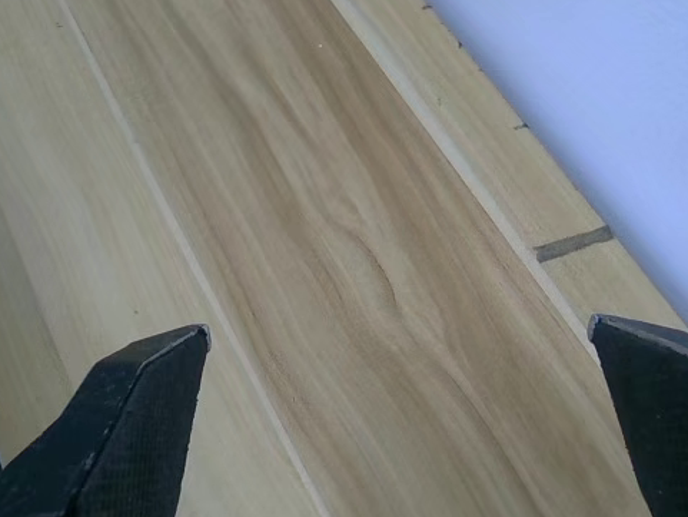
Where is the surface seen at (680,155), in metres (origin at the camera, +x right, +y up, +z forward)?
(0.152, 0.047, 0.249)

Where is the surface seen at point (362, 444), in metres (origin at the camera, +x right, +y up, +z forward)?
(0.007, -0.072, 0.214)

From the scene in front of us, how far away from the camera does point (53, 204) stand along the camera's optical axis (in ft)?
0.820

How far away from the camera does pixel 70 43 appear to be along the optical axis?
0.290 meters

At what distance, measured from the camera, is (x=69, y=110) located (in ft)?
0.892

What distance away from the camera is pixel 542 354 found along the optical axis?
24.0cm

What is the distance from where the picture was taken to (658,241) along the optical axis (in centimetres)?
27.4

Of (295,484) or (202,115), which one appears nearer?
(295,484)

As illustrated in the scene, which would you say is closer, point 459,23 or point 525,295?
point 525,295

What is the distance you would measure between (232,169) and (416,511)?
169 millimetres

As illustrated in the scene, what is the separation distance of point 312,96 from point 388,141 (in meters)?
0.046

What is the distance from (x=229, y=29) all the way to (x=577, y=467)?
271mm

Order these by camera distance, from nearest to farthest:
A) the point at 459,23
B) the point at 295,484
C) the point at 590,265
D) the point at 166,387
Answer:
the point at 166,387 < the point at 295,484 < the point at 590,265 < the point at 459,23

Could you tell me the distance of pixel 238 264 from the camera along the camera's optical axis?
24.3 cm

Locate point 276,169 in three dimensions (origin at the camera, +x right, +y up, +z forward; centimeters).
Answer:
(-3.2, 4.1, 26.6)

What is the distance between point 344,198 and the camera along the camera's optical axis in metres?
0.262

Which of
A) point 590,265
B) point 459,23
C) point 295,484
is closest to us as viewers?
point 295,484

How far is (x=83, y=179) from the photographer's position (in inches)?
10.08

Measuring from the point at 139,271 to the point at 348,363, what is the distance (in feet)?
0.318

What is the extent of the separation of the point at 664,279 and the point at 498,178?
3.89 inches

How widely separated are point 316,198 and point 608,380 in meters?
0.181

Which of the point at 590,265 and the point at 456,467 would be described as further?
the point at 590,265

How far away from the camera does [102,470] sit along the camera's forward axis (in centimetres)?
6.1
